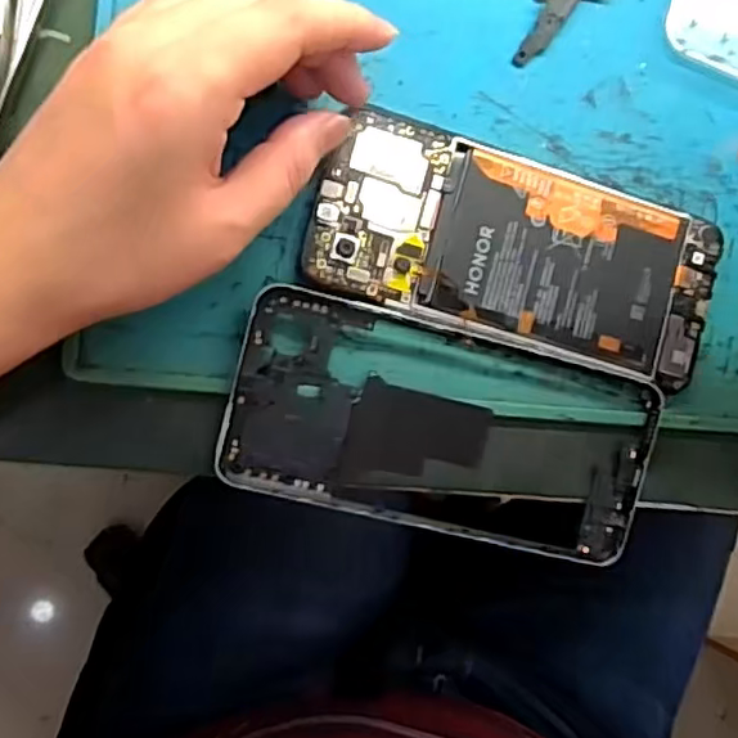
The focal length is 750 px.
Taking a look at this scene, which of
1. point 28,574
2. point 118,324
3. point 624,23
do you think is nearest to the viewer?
point 118,324

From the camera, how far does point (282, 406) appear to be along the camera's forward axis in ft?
0.93

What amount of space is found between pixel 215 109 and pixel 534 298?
5.60 inches

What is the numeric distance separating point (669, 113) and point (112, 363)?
0.25 metres

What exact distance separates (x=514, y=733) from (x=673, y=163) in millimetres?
365

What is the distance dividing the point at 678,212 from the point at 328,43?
0.526ft

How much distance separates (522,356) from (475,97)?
0.11 meters

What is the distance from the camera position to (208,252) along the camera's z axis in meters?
0.24

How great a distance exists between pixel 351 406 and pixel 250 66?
12.8 centimetres

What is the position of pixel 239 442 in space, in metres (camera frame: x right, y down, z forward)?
(-0.049, 0.028, 0.282)

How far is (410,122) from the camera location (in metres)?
0.29

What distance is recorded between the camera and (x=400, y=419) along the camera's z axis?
293mm

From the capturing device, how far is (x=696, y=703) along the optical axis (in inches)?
47.25

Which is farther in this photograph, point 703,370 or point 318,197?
point 703,370

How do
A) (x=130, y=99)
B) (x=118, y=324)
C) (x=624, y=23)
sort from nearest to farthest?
(x=130, y=99) → (x=118, y=324) → (x=624, y=23)

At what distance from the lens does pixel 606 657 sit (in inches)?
21.79

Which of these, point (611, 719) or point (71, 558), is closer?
point (611, 719)

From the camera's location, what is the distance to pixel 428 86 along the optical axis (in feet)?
0.98

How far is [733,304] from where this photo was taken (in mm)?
318

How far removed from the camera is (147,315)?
0.28 m

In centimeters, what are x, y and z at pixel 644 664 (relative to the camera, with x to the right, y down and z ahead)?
(20.9, 22.4, 56.9)

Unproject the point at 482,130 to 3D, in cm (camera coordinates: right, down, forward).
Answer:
(4.6, -9.6, 30.2)

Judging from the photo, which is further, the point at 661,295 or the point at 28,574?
the point at 28,574
